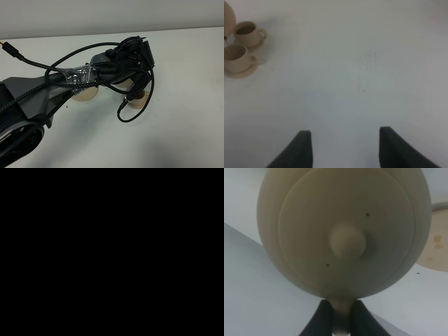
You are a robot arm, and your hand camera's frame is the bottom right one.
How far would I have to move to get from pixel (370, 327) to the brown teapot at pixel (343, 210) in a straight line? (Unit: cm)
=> 5.0
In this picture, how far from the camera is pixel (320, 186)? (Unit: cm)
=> 8.6
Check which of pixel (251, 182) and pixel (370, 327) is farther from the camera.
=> pixel (251, 182)
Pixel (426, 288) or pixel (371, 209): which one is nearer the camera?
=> pixel (371, 209)
